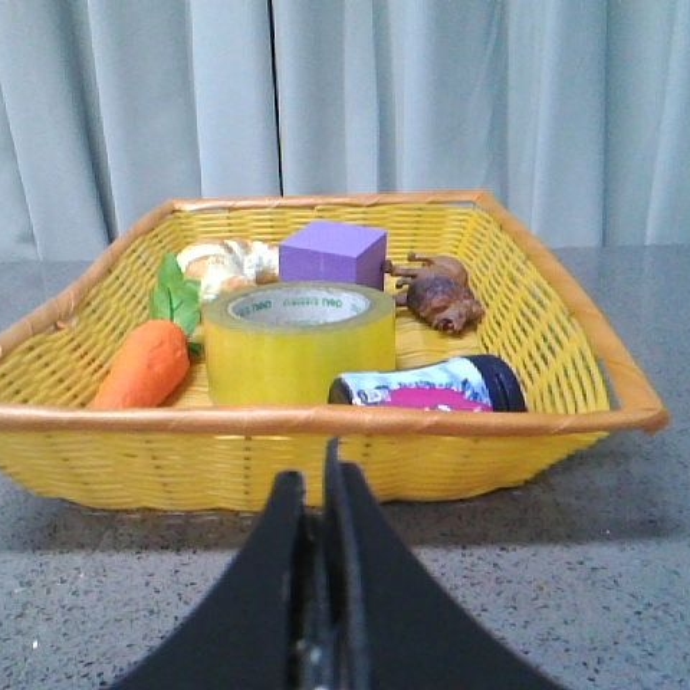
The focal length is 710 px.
- the purple block L/R of the gripper: right
- jaw tips to the toy carrot located at (148, 367) forward along the gripper's axis (m): 0.257
- the tape depth estimate (m): 0.357
- the purple block depth (m): 0.482
- the basket located at (85, 449) lateral position vs fingertips (m; positive means left): 0.089
- forward reach from the gripper tips to the basket located at (85, 449) (m): 0.141
